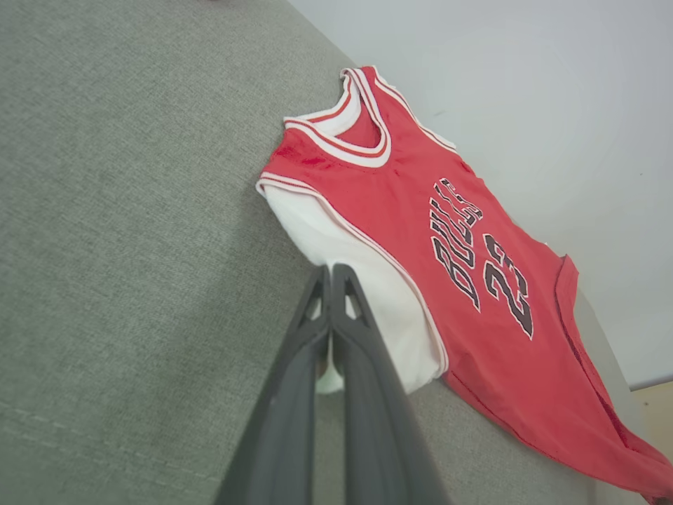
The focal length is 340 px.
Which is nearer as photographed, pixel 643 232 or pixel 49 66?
pixel 49 66

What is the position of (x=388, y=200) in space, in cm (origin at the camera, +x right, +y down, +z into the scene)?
(4.1, -4.0, 27.1)

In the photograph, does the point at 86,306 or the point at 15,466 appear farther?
the point at 86,306

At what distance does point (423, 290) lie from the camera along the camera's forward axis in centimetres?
24.5

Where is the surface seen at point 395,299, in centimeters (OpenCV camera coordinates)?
(3.4, 2.7, 19.3)

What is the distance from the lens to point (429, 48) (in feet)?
1.901

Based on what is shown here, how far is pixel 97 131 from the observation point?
15.3 cm

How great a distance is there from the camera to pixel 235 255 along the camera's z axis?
0.553 feet

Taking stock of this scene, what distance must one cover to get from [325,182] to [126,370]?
0.158 meters

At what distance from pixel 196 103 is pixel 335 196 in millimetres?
100

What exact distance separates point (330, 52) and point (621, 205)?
72.7 cm

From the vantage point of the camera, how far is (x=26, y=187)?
126 mm

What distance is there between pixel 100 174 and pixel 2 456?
111mm

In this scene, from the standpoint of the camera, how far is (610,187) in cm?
70.5

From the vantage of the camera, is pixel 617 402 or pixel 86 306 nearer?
pixel 86 306

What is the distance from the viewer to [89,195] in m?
0.139

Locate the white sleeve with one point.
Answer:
(399, 323)

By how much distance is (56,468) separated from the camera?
0.320 ft
